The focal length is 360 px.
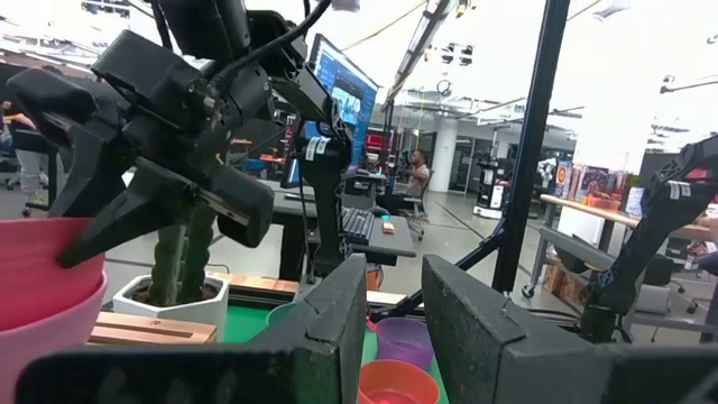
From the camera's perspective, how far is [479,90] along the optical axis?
17.421ft

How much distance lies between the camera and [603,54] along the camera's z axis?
442.9 cm

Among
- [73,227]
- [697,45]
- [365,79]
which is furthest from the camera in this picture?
[697,45]

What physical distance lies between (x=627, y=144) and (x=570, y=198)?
1.061 metres

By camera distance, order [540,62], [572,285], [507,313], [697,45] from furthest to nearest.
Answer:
[697,45], [572,285], [540,62], [507,313]

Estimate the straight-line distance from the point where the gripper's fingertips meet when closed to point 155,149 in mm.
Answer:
210

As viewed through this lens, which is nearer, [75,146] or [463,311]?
[463,311]

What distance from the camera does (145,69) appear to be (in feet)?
0.726

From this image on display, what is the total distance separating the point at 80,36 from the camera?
15.766 ft

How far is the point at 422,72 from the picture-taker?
211.24 inches

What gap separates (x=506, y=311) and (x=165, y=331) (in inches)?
14.38

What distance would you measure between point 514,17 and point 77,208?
18.851ft

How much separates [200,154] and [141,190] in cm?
4.7

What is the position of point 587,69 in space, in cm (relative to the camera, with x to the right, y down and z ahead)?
(283.4, -172.5, 453.4)

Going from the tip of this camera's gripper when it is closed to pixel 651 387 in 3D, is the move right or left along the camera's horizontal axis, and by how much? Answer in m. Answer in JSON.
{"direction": "right", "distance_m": 0.019}

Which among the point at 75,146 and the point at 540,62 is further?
the point at 540,62

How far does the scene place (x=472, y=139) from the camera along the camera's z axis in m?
5.524

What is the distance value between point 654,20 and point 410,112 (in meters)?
3.092

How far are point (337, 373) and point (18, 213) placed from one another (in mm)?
5303

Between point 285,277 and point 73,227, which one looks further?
point 285,277

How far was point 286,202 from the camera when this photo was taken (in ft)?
4.245

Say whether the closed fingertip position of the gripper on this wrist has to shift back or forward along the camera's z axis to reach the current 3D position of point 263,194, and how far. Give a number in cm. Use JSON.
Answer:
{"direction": "forward", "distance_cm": 15.3}

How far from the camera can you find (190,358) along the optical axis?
35 mm

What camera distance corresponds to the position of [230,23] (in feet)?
0.909

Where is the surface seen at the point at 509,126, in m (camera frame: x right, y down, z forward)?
(2.218, -1.198, 5.443)

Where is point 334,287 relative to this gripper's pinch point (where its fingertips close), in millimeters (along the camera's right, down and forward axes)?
(-16, -1, -28)

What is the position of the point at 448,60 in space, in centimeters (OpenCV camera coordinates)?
(123.9, -210.5, 522.5)
